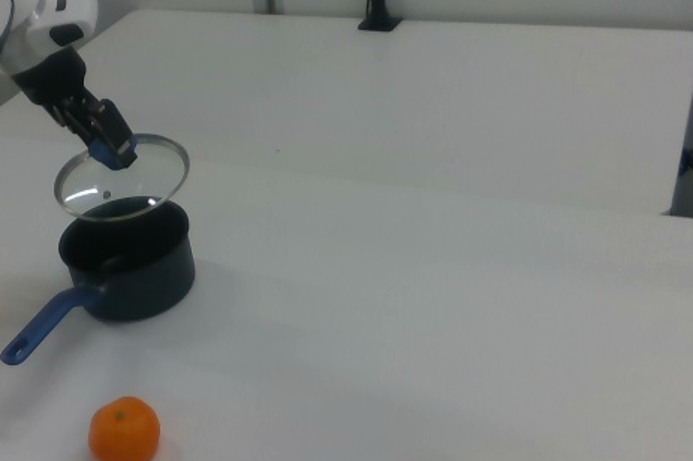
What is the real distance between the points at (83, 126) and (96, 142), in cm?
9.0
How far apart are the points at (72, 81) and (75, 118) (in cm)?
5.1
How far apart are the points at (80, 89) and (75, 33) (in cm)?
7.9
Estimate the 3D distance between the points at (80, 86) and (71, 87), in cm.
1.2
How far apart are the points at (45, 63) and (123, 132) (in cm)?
11.8
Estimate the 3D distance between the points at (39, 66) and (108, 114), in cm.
8.9
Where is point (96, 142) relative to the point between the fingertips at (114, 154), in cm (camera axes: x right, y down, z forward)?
-2.4, -1.6, 1.4
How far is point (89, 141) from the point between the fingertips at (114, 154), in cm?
3.7
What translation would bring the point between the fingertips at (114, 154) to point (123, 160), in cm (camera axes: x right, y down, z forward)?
1.5, 0.9, -3.4
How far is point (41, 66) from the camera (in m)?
0.968
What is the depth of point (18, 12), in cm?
91.4
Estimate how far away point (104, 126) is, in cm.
99.7
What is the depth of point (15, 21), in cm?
91.5
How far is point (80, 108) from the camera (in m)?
1.003
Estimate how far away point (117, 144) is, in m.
1.023
